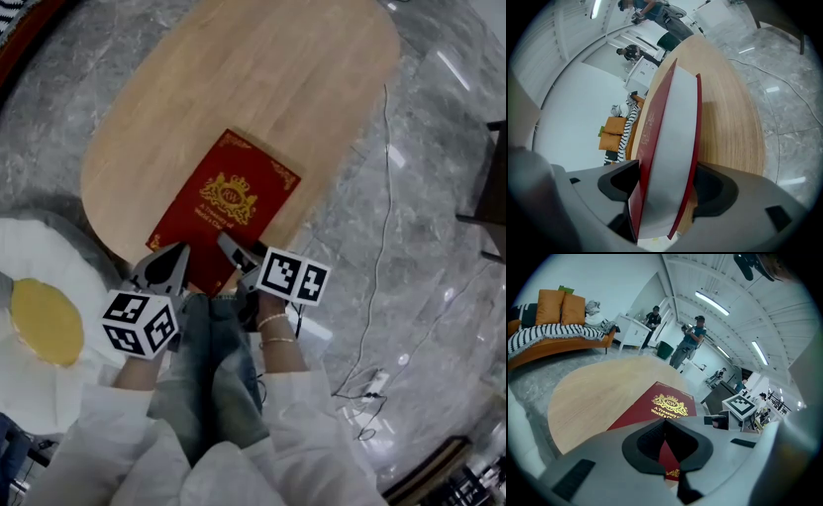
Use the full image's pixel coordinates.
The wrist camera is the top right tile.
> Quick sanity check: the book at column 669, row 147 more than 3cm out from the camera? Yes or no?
yes
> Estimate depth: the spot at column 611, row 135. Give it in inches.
about 52.5in
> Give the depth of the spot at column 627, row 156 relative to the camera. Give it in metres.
about 1.058m
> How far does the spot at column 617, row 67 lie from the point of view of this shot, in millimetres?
about 1729mm
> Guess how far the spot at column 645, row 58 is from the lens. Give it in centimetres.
about 182.9cm
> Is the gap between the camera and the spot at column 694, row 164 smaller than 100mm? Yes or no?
yes
